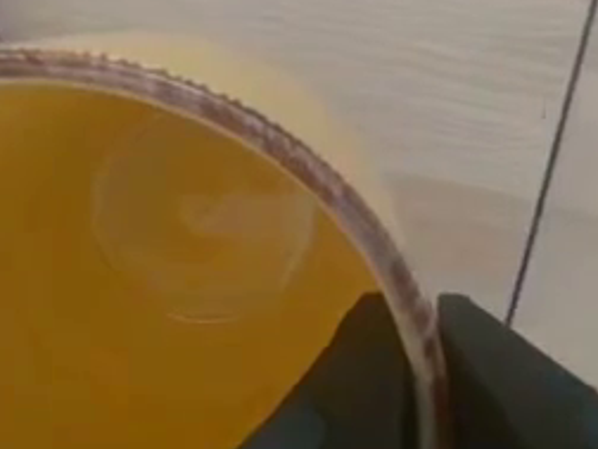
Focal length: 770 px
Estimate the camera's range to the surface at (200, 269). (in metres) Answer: 0.167 metres, roughly.
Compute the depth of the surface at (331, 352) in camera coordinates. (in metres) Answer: 0.083 metres.
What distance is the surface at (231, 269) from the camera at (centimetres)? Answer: About 16.7 centimetres.
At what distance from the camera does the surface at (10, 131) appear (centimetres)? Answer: I'd say 12.7 centimetres.
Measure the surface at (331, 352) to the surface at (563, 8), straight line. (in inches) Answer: Looks like 6.3 inches.
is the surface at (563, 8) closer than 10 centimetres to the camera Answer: No.
